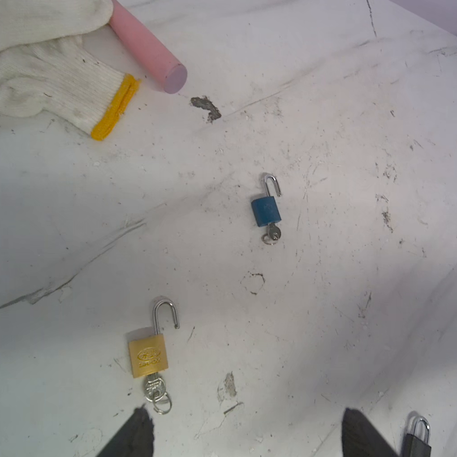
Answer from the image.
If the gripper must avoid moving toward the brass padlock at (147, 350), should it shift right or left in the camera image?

right

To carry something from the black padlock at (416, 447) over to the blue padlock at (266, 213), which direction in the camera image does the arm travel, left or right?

left

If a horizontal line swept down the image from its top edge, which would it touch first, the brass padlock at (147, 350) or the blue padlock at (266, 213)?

the blue padlock

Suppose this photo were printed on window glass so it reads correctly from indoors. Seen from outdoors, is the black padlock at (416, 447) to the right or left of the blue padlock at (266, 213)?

left

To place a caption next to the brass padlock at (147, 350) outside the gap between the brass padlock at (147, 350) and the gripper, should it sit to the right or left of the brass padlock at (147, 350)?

left

